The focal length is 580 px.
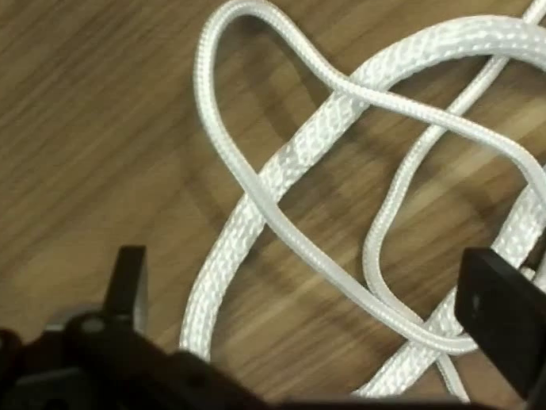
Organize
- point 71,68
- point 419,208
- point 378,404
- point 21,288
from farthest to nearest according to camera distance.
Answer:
point 419,208 → point 21,288 → point 71,68 → point 378,404

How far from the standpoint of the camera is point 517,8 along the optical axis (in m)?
0.24

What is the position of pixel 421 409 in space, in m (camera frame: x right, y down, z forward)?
(0.024, 0.033, 0.100)

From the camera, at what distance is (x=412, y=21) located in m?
0.23

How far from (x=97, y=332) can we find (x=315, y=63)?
0.14 meters

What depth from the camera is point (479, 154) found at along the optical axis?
0.26 m

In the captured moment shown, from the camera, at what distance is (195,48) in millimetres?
218

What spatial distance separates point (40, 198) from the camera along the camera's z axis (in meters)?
0.22

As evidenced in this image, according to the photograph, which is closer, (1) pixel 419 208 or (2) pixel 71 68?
(2) pixel 71 68

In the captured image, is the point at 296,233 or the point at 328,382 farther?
the point at 328,382

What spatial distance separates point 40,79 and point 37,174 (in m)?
0.04

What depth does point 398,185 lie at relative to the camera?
9.70 inches

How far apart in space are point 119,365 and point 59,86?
147mm

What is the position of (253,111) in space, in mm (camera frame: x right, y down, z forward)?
(-8, -37, 231)

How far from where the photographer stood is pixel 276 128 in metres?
0.23

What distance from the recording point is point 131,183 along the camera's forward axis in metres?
0.23

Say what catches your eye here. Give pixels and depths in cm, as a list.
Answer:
- wooden tabletop [3, 151]: 21.6 cm

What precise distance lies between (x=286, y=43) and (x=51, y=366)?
0.16 metres
